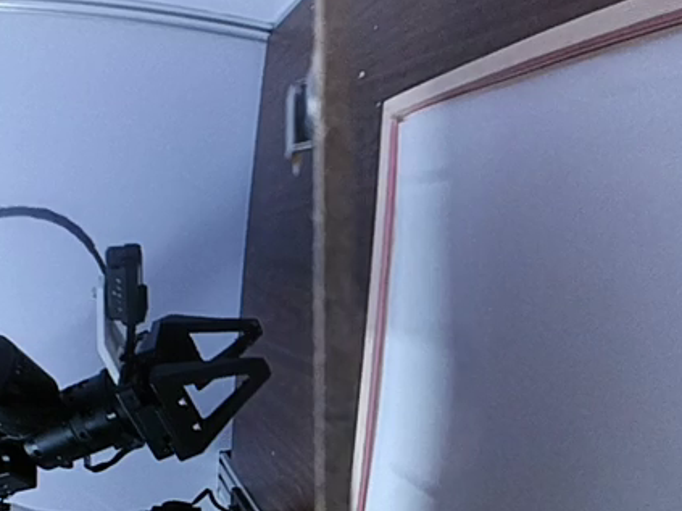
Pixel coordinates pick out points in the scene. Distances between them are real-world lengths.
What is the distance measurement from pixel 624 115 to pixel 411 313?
0.211 meters

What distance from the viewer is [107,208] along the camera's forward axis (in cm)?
79.6

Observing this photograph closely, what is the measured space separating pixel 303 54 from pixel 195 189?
301 millimetres

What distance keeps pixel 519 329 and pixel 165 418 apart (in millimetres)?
229

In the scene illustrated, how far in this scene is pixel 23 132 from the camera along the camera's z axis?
0.737m

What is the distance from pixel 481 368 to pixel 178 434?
200mm

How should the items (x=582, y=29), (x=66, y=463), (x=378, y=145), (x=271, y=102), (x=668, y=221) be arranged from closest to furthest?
(x=668, y=221) < (x=582, y=29) < (x=66, y=463) < (x=378, y=145) < (x=271, y=102)

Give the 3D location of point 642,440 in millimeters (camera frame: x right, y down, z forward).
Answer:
(134, 78, 206)

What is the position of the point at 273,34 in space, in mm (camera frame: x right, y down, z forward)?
(-103, -348, 808)

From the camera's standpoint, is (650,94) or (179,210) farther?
(179,210)

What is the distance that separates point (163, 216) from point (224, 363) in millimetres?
540

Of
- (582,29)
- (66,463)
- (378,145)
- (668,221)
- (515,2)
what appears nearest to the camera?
(668,221)

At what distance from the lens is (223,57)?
0.866 m

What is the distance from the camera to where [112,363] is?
34.8cm

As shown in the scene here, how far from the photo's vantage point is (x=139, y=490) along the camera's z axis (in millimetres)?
808

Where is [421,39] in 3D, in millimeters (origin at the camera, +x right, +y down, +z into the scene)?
(64, -173, 411)

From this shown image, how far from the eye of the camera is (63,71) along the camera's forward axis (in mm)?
762

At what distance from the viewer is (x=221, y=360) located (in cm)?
35.3

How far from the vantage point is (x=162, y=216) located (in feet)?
2.727

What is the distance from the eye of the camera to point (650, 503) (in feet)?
0.638

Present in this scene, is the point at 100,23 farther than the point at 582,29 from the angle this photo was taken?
Yes

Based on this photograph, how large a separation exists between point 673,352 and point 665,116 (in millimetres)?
104

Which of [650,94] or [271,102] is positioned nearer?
[650,94]
